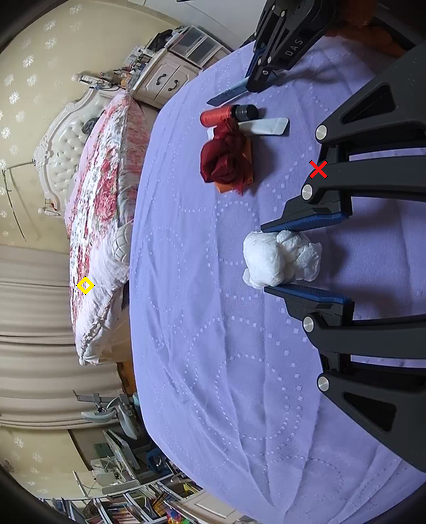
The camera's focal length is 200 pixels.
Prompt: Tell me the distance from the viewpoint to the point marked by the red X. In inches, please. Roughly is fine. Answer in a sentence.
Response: The z-distance from the camera to the point marked by the red X is 3 in.

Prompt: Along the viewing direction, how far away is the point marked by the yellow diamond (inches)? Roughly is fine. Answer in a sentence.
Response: Relative to the camera, the point marked by the yellow diamond sits at a depth of 27 in.

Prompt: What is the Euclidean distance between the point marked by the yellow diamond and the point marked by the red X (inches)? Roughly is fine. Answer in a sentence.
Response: The actual distance between the point marked by the yellow diamond and the point marked by the red X is close to 34 in.

